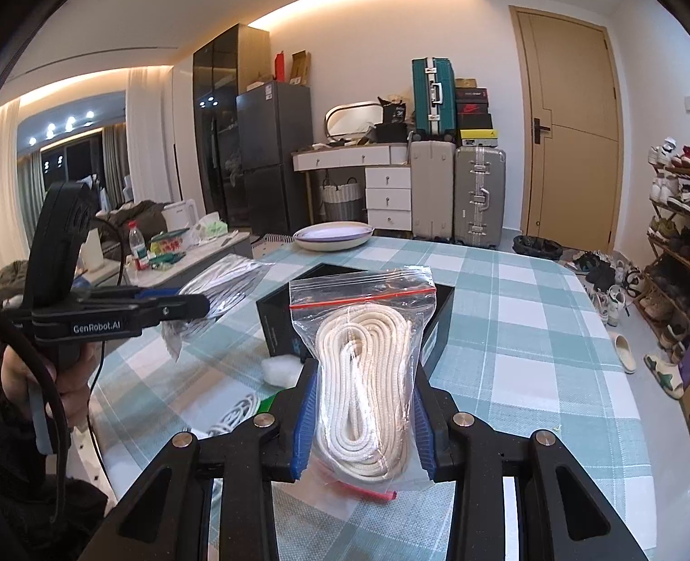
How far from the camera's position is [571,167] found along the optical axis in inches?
61.02

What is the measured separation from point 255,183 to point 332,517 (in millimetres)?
2654

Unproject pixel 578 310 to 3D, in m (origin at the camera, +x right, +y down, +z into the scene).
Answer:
(0.373, 0.041, 0.331)

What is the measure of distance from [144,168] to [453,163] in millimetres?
3545

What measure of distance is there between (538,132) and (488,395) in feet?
7.629

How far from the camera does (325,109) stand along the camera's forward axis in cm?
231.6

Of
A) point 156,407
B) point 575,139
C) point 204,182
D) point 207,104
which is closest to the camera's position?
point 156,407

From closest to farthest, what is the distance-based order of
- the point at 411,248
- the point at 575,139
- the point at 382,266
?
the point at 382,266
the point at 411,248
the point at 575,139

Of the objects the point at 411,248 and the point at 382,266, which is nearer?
the point at 382,266

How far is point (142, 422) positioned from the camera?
0.212m

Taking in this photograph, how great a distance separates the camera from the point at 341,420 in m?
0.101

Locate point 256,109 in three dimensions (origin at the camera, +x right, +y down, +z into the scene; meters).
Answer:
(-0.816, -1.544, 2.080)

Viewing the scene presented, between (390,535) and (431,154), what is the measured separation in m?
1.946

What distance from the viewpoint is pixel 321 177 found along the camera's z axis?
97.03 inches

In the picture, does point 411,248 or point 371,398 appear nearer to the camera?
point 371,398

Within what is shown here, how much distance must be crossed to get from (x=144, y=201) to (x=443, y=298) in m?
2.647

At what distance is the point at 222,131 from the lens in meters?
2.449

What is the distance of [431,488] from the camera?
15.4cm

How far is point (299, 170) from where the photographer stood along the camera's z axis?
221.0cm

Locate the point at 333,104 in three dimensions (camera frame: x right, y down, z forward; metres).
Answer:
(-0.134, -1.659, 2.266)

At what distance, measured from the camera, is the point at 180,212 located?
4.151 ft

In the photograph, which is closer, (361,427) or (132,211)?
(361,427)

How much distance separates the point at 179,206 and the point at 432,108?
1.675m
